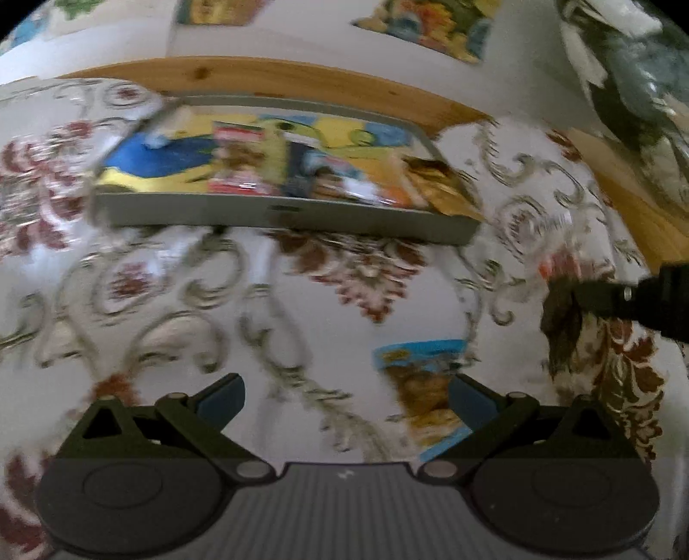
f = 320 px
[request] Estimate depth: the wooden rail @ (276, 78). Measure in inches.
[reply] Approximately 14.5 in
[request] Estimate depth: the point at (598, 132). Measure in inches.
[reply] Approximately 15.8 in
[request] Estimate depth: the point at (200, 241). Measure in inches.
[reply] Approximately 9.5 in
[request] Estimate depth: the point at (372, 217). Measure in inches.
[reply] Approximately 10.1 in
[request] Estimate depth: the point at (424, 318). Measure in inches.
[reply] Approximately 9.6 in
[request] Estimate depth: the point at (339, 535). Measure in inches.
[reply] Approximately 1.6 in
